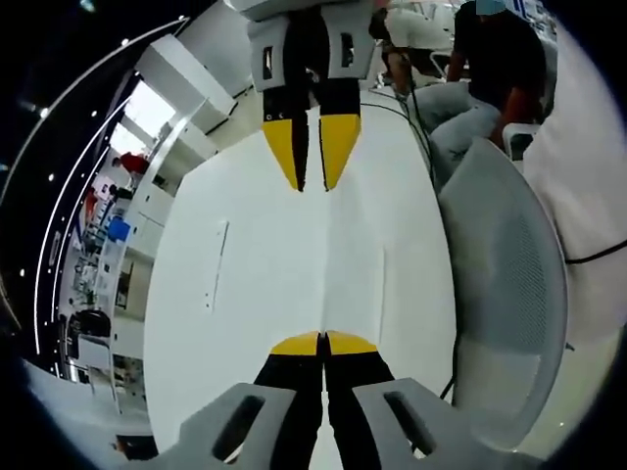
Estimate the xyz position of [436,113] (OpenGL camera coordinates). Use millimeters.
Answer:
(542, 563, -717)

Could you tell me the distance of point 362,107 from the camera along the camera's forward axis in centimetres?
56.8

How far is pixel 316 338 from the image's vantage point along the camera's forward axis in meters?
0.097

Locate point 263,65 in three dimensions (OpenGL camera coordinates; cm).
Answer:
(-3.6, 11.0, -9.6)

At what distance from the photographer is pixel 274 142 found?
0.122 m

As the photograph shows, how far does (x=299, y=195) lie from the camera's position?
52.3 cm

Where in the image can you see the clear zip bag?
(351, 279)

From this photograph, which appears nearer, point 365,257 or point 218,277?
point 365,257

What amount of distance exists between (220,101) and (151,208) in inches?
106.97

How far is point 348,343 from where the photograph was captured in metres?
0.092

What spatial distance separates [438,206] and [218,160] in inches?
36.49

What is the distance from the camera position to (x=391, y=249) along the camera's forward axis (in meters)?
0.365

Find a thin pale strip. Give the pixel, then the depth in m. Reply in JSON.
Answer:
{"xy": [217, 264], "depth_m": 0.561}

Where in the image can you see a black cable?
[424, 131]

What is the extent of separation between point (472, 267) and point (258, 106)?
146.07 inches

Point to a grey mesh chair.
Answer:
(509, 294)

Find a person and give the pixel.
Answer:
(490, 60)

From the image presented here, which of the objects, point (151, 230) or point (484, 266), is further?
point (151, 230)

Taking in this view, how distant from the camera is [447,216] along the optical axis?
33.9 cm

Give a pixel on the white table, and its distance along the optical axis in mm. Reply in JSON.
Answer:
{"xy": [255, 224], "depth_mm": 552}

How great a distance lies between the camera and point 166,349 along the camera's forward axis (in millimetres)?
542

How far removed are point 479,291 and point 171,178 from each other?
12.083ft

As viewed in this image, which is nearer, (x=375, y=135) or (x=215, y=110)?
(x=375, y=135)
